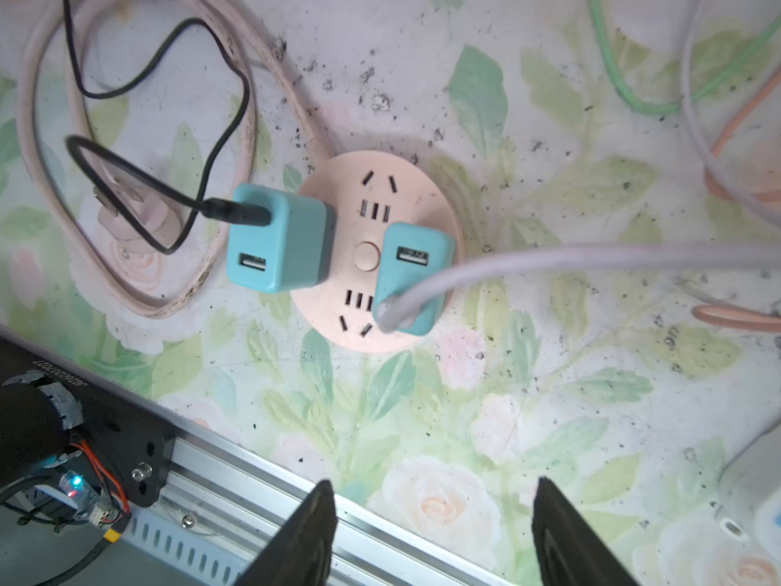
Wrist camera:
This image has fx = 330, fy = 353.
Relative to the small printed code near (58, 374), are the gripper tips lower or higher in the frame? lower
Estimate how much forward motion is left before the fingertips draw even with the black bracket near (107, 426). approximately 4.9 inches
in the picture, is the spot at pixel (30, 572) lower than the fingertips yes
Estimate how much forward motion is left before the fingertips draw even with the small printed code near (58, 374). approximately 5.7 inches
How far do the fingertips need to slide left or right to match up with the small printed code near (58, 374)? 11.3 inches left
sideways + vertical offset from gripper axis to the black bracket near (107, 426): 9.6 inches left and 3.8 inches down
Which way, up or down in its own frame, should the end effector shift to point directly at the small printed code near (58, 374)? down
